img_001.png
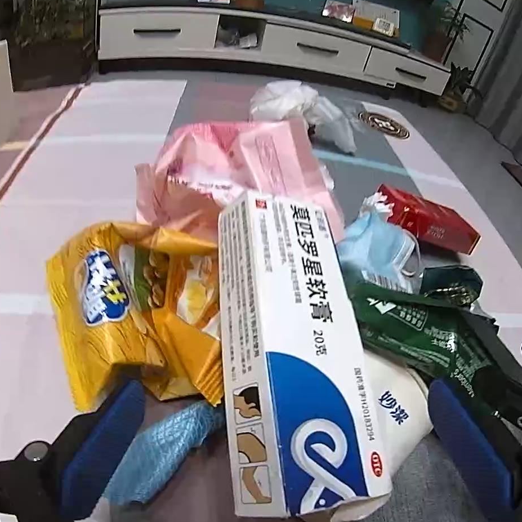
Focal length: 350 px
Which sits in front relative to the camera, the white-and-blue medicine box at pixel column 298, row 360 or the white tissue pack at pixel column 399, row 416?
white-and-blue medicine box
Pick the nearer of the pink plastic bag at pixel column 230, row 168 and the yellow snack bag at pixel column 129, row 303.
yellow snack bag
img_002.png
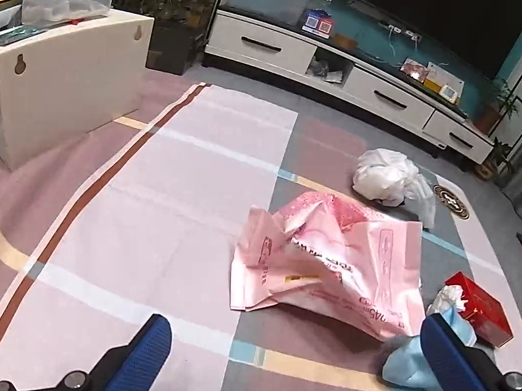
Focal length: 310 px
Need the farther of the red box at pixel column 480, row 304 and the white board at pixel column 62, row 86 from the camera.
red box
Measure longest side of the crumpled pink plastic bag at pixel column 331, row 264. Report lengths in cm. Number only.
14.2
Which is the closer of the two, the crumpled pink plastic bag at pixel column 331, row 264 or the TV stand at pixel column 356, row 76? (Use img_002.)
crumpled pink plastic bag
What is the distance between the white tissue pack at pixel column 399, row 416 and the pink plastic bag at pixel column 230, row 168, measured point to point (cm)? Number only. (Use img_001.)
16.3
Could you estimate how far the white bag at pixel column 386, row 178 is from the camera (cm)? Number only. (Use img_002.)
32.8
